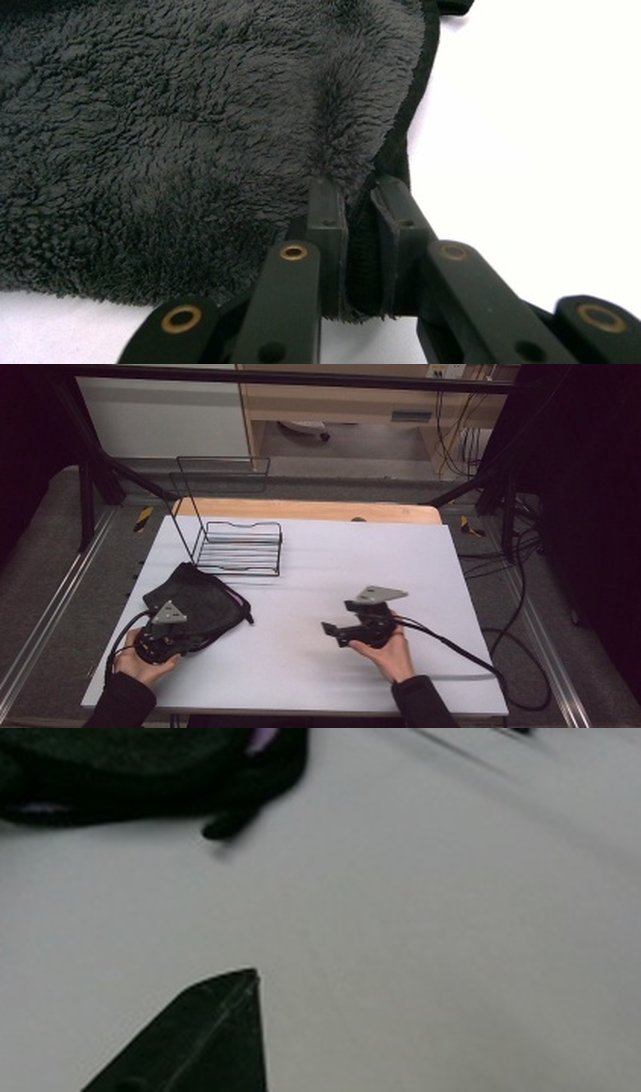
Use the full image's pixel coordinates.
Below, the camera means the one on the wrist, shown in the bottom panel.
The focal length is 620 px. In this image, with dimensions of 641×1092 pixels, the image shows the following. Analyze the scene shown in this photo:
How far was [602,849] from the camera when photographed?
0.691ft

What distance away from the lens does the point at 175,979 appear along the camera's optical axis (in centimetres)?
22.7

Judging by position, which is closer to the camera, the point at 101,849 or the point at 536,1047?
the point at 536,1047

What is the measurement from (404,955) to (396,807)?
7.9cm

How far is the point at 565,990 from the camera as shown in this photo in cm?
17.8

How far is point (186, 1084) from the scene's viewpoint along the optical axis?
0.241ft

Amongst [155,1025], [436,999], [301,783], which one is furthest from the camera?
[301,783]

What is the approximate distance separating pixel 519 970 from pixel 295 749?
0.512 feet

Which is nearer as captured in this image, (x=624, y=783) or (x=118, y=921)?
(x=624, y=783)

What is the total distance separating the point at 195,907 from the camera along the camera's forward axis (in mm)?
250

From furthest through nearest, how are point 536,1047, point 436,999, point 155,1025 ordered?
point 436,999 > point 536,1047 > point 155,1025

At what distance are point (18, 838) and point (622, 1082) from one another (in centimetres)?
28.4

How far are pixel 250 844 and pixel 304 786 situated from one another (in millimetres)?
39

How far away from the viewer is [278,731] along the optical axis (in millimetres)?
296

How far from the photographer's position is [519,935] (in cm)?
19.6

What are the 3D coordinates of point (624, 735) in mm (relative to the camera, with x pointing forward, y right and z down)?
(250, 127, -74)

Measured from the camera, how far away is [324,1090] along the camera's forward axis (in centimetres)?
17.9

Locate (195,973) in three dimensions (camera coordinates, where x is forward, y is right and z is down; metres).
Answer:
(0.227, -0.043, 0.022)

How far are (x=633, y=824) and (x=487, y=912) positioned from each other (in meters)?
0.066

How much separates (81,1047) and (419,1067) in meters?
0.115

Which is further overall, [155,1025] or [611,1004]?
[611,1004]

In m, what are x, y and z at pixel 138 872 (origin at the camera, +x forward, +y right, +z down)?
(0.275, -0.073, -0.015)

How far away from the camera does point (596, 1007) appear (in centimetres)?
17.0
